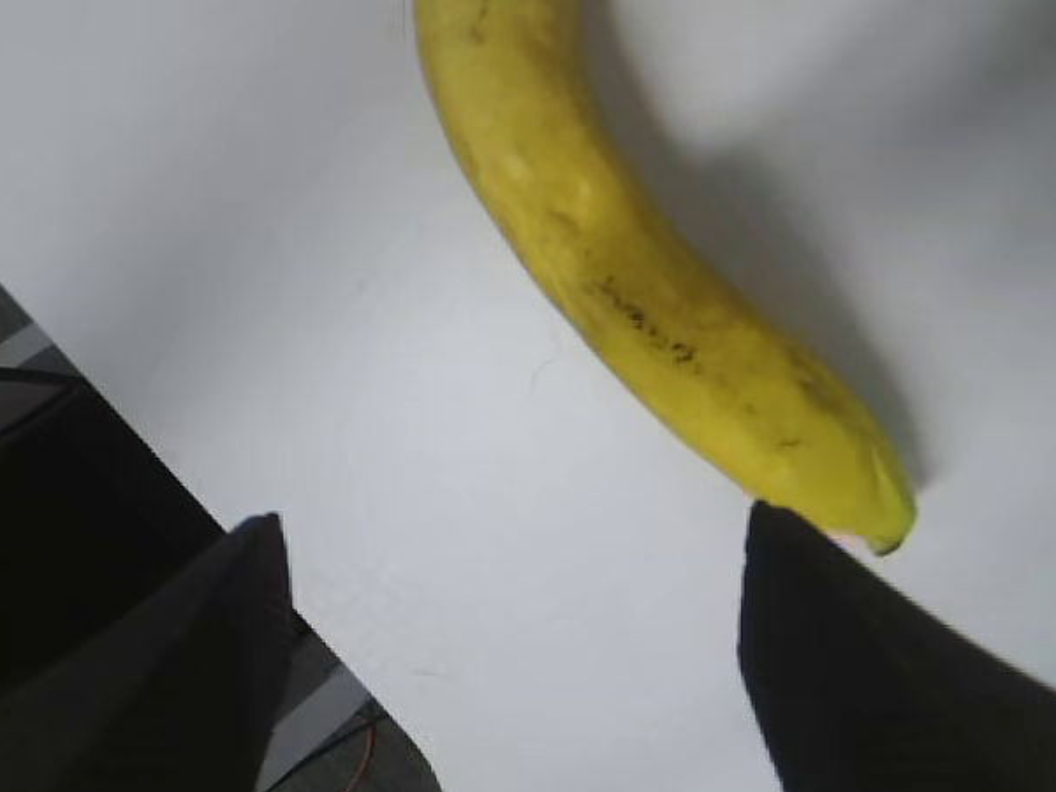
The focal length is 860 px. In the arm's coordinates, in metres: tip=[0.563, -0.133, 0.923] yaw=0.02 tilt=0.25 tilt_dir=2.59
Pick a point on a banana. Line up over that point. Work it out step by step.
Banana: pixel (659, 308)
Going straight down, the gripper lands at: (602, 350)
Gap right in the image: about 0.016 m
Gap up in the image: about 0.022 m
Image right, in the arm's axes = (cos(yaw), sin(yaw)) = (cos(0.02), sin(0.02)) = (1.000, 0.020)
Image up, in the arm's axes = (-sin(yaw), cos(yaw)) = (-0.020, 1.000)
Move = gap right * image right + gap up * image up = 0.016 * (1.000, 0.020) + 0.022 * (-0.020, 1.000) = (0.016, 0.022) m
Target = tip + move = (0.563, -0.133) + (0.016, 0.022) = (0.579, -0.111) m
Length of the move = sqrt(0.016^2 + 0.022^2) = 0.027 m
Already lined up (within 0.02 m)? 0.027 >= 0.02, so no
